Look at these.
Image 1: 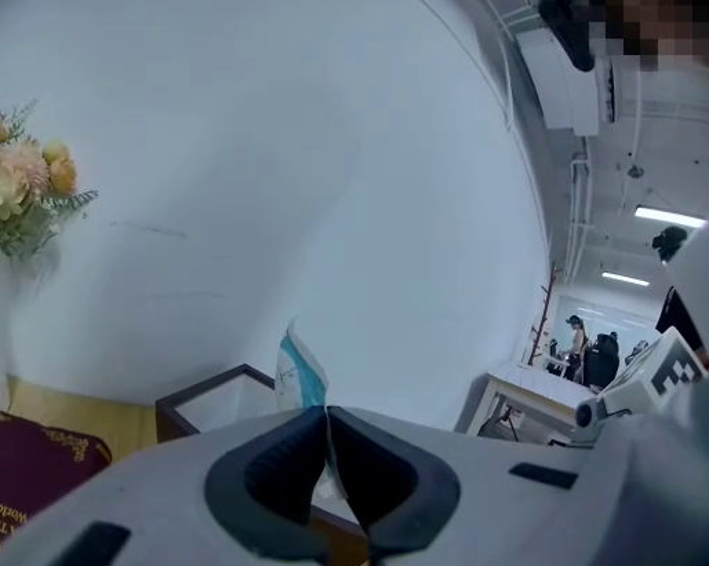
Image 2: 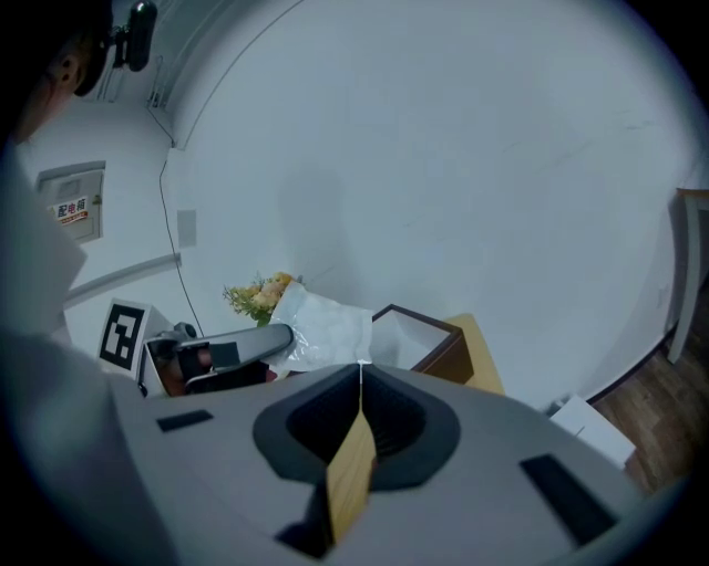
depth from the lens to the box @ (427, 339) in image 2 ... 26.5 cm.
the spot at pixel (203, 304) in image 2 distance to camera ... 79.0 cm.
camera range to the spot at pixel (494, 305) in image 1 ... 87.6 cm.
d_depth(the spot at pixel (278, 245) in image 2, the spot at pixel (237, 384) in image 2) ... 34.4 cm.
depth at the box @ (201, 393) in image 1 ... 14.5 cm.
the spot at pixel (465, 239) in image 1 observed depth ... 59.9 cm.
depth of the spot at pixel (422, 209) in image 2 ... 31.3 cm.
